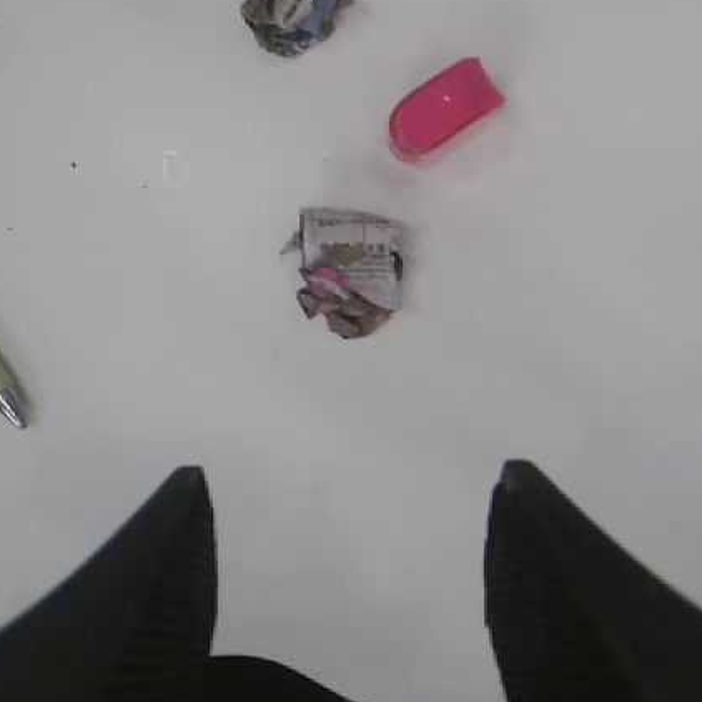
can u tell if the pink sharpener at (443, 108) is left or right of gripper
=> That's right.
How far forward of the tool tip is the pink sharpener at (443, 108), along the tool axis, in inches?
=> 6.3 inches or so.
